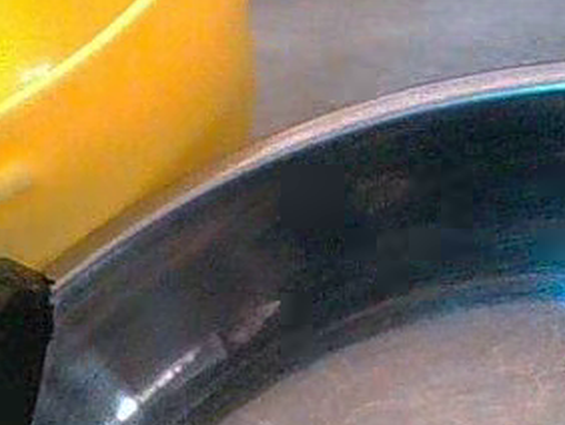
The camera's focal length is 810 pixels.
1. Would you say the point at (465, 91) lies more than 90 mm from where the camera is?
yes
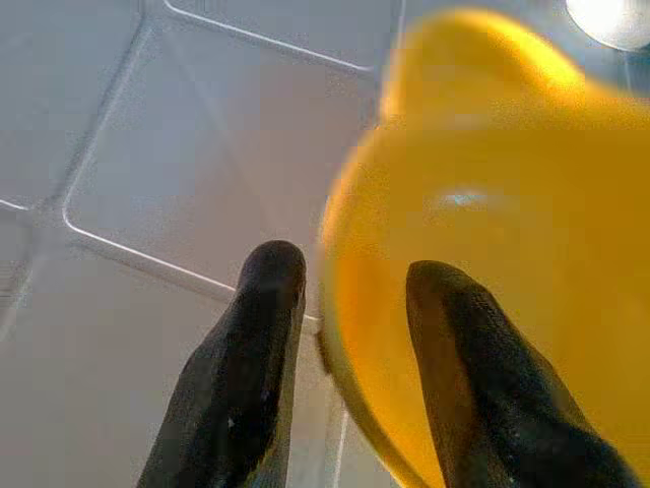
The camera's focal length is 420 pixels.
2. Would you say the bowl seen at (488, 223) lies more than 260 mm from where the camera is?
no
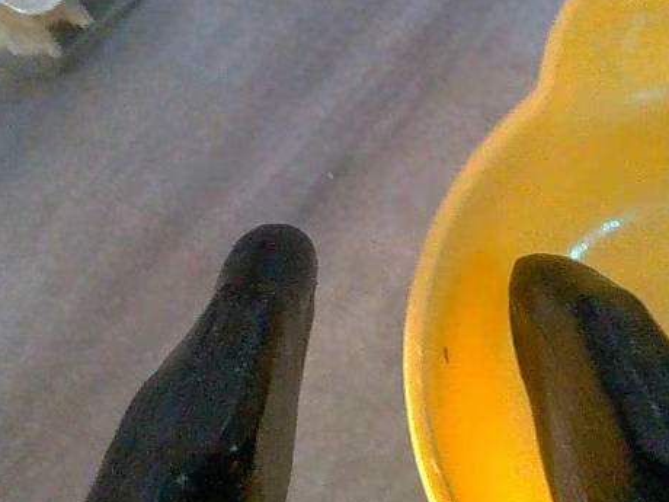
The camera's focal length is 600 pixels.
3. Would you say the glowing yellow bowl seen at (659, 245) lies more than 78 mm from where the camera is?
yes
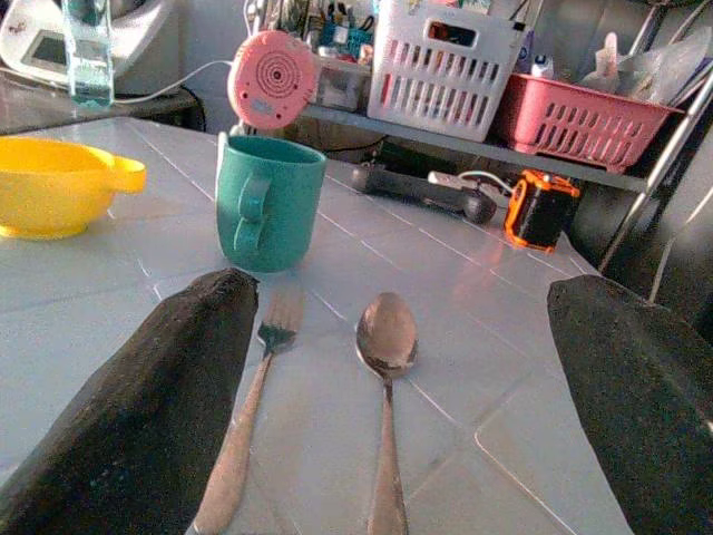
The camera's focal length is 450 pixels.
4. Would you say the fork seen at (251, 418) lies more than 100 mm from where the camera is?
yes
